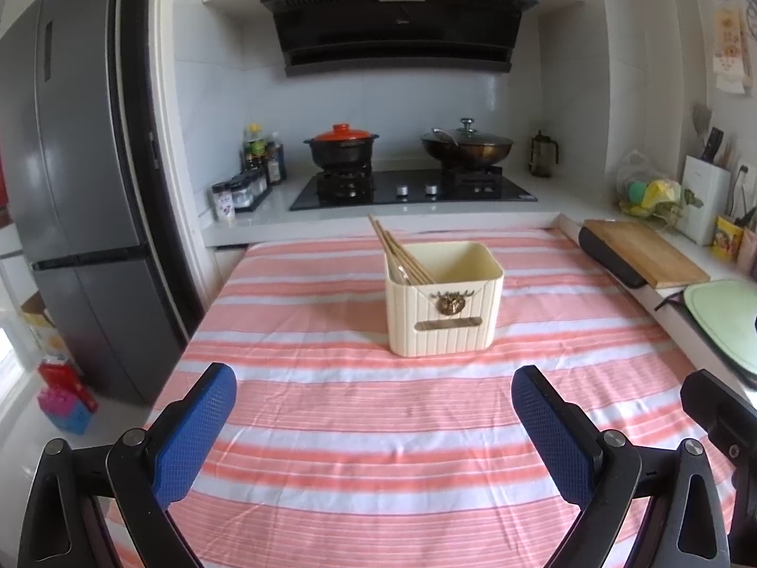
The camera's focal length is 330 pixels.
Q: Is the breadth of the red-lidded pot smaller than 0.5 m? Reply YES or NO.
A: YES.
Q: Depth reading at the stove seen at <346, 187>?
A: The stove seen at <346, 187> appears at a camera distance of 1.038 m.
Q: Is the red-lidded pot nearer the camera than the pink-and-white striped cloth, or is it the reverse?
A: Comparing the red-lidded pot and the pink-and-white striped cloth, the smaller distance from the camera belongs to the pink-and-white striped cloth.
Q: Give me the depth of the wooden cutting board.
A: The range from the camera to the wooden cutting board is 0.518 m.
